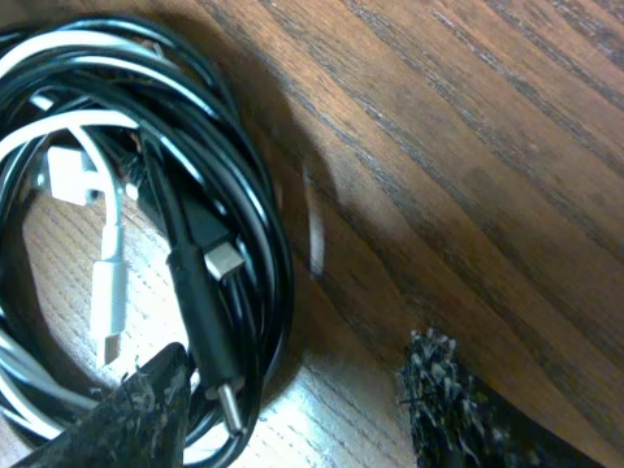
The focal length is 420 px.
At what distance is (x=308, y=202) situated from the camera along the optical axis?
0.332 feet

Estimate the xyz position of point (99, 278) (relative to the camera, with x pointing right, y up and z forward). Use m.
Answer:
(-0.056, -0.012, 0.109)

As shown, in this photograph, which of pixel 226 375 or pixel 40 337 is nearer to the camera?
pixel 226 375

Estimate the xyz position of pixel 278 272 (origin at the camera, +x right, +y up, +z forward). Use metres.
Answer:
(-0.008, -0.009, 0.096)

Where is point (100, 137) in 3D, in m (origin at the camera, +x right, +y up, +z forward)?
(-0.053, 0.024, 0.102)

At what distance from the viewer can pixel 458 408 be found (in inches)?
2.81

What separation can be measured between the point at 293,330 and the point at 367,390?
23 mm

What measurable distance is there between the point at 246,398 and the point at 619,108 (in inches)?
3.76

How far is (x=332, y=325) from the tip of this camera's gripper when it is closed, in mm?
18

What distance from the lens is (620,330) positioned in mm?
89

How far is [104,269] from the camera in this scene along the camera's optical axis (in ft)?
0.355

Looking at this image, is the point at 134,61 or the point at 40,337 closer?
the point at 134,61

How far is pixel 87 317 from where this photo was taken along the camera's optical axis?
0.121 meters

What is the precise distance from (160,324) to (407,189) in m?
0.075

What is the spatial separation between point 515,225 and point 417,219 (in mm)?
20

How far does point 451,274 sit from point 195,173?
61 mm

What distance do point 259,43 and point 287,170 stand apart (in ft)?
0.102

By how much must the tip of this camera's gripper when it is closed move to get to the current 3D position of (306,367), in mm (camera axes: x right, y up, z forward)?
(4, 1, 11)

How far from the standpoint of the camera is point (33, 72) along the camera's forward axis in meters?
0.099

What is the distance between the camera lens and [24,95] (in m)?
0.103

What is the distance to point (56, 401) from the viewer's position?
0.401ft

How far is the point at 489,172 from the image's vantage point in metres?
0.091

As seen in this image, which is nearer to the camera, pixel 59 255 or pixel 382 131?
pixel 382 131

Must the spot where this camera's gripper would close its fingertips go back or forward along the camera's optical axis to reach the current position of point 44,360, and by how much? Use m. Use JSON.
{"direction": "forward", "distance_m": 0.030}

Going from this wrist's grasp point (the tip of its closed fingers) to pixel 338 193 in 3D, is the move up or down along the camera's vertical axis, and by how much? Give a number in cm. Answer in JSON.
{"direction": "up", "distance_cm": 4.4}
